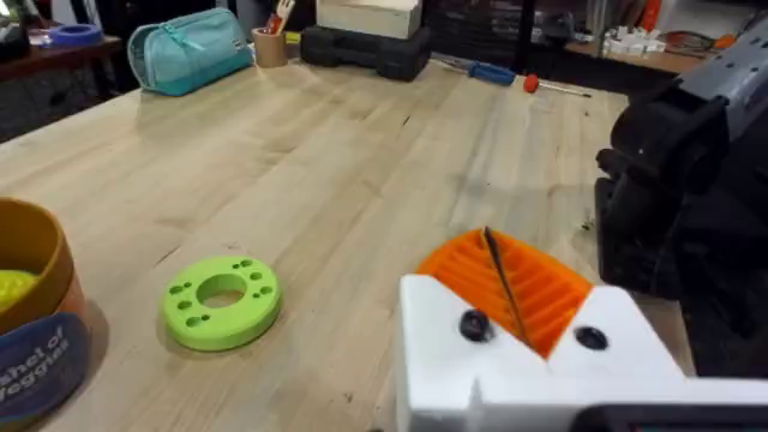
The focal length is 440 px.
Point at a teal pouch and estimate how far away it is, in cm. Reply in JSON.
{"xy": [186, 51], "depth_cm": 67.7}
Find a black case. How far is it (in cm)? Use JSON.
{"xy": [365, 45], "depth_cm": 81.8}
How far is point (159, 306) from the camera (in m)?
0.348
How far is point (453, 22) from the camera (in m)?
1.637
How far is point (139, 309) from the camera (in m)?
0.345
